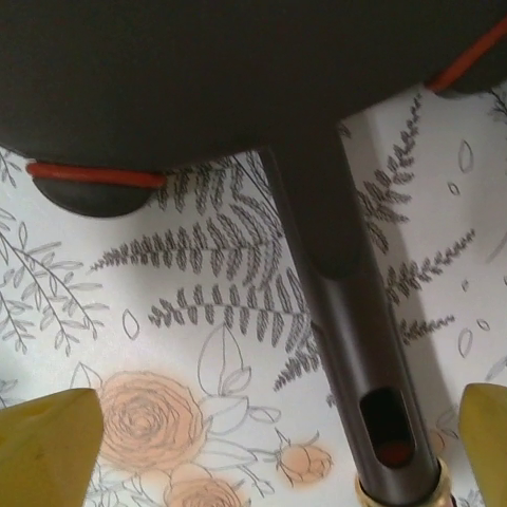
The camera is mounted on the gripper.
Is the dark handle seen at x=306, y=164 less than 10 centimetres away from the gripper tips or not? Yes
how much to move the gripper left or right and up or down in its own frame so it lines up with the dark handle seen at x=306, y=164 Right by 0.6 centimetres, then up by 4.9 centimetres
